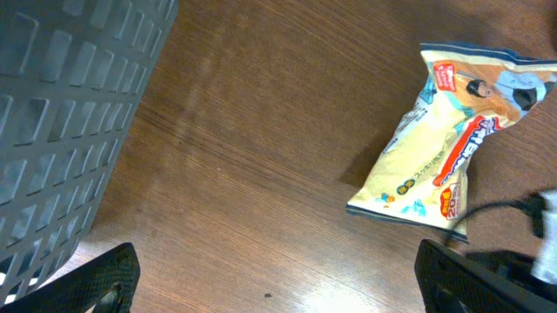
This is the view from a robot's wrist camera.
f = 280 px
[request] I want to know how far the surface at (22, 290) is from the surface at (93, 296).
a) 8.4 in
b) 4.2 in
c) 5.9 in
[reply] a)
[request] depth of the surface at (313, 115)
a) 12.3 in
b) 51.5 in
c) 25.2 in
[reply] a)
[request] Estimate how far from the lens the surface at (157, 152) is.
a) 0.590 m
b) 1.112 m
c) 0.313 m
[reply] c)
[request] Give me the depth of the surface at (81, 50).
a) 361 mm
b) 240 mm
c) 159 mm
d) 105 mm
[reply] c)
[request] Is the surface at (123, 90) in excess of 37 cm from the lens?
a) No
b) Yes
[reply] a)
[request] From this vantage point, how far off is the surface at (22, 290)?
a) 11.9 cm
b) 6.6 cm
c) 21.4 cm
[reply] c)
